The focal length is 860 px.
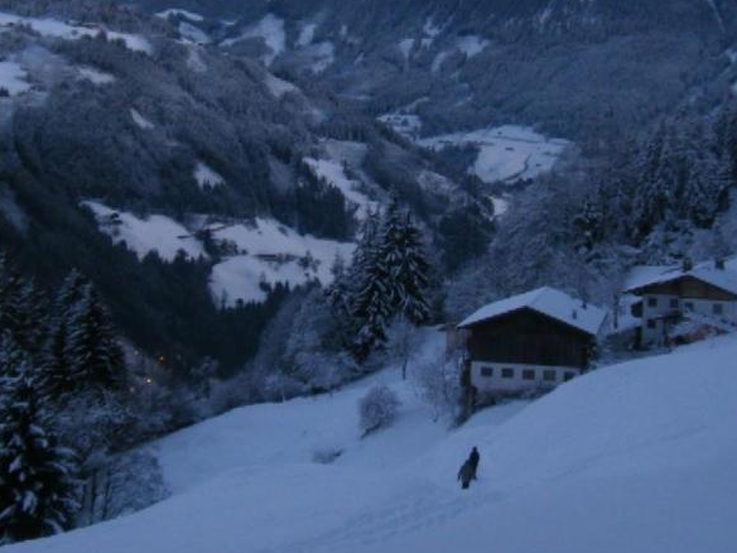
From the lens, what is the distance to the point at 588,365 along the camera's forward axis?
1977 inches

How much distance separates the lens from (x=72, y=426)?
50047mm

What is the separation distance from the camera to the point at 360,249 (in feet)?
246

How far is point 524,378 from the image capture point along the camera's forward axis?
165 ft

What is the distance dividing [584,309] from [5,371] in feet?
109

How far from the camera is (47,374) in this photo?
5578 centimetres

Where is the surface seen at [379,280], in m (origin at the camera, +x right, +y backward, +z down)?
(0.96, -71.47, 0.23)

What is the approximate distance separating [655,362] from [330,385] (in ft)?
128

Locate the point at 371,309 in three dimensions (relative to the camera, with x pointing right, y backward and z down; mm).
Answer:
(334, -71690, 2624)

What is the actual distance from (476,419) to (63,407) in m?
25.0

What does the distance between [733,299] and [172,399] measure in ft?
143

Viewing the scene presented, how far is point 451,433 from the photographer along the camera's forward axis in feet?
153

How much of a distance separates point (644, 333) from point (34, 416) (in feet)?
138

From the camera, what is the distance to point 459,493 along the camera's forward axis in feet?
68.2

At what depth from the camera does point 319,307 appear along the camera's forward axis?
7717cm

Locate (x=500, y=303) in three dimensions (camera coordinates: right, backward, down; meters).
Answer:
(8.05, -52.10, 1.56)

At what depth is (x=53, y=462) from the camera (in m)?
36.6
